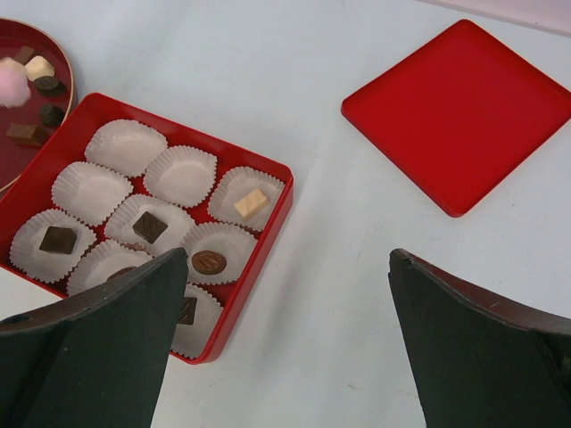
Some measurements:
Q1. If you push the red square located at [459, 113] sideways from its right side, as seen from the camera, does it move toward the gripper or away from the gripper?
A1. Toward the gripper

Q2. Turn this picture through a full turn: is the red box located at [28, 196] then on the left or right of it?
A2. Left

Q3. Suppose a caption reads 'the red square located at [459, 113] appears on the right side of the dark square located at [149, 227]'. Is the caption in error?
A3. No

